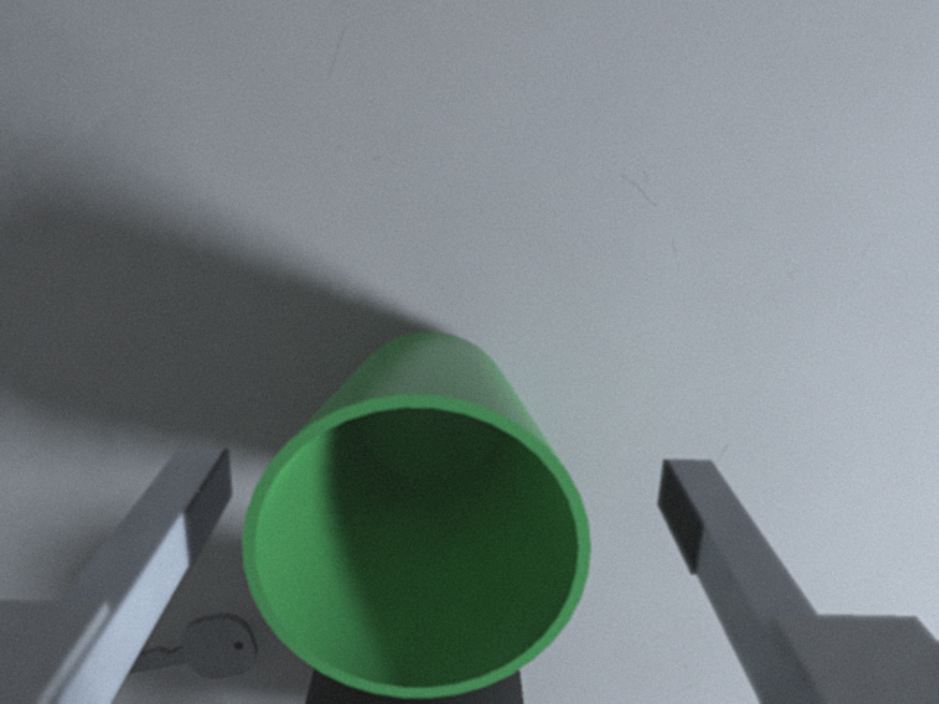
The approach-axis offset between the TCP and the key at x=207, y=649 is 0.12 m.
The approach-axis offset between the TCP and the cup at x=418, y=527 is 0.09 m.
The approach-axis offset between the TCP and the surface at x=18, y=216 is 0.12 m.
The approach-axis offset between the TCP and the surface at x=85, y=150 is 0.12 m.
The approach-axis offset between the TCP and the surface at x=616, y=93 is 0.13 m.
